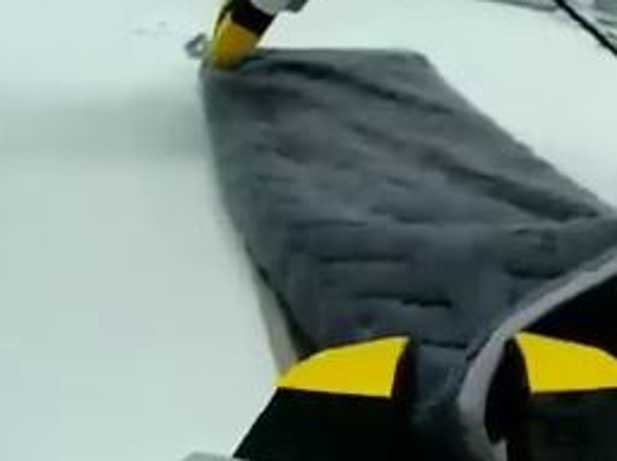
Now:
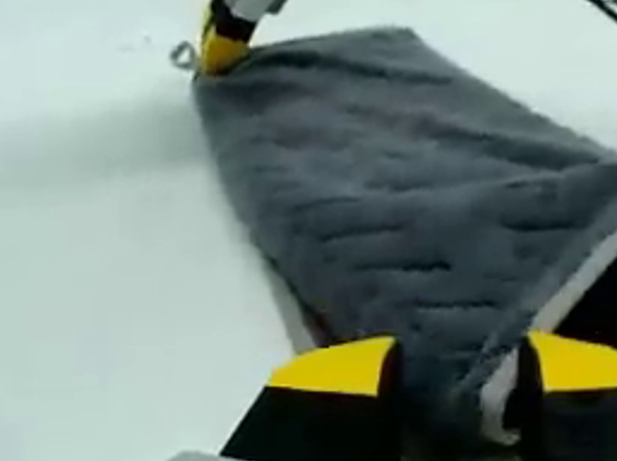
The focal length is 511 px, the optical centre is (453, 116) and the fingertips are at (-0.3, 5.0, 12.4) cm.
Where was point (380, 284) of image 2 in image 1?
[377, 315]
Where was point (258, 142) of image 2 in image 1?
[262, 150]
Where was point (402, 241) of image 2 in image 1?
[403, 273]
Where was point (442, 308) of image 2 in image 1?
[438, 346]
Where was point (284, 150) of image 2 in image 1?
[289, 161]
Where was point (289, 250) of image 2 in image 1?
[285, 267]
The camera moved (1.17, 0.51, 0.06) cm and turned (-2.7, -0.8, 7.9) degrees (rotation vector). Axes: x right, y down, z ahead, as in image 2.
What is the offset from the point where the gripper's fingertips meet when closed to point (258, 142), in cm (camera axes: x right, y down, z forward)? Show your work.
Same point in image 1: (262, 150)
Lens distortion: too large to triangulate
Estimated depth ≈ 24.6 cm
Right of the camera ≈ -9.9 cm
Down from the camera ≈ 1.3 cm
Offset = (right, down, depth) - fingertips = (-9.9, 1.3, 24.6) - (-0.3, 5.0, 12.4) = (-9.6, -3.7, 12.2) cm
Would closing now pinch that exact spot? no
